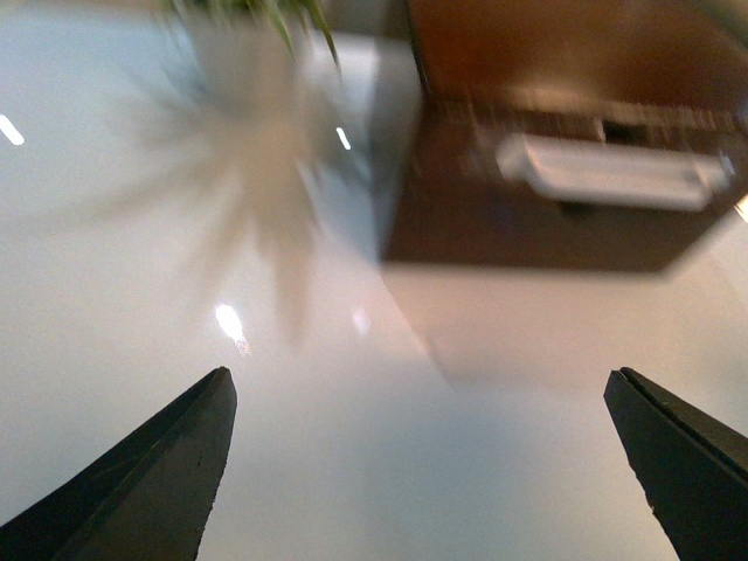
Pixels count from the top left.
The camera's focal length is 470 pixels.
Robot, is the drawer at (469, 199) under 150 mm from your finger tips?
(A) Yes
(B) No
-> (B) No
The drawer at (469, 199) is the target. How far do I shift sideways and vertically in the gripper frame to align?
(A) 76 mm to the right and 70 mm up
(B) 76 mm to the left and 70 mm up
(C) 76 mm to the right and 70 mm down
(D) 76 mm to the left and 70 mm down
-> (C) 76 mm to the right and 70 mm down
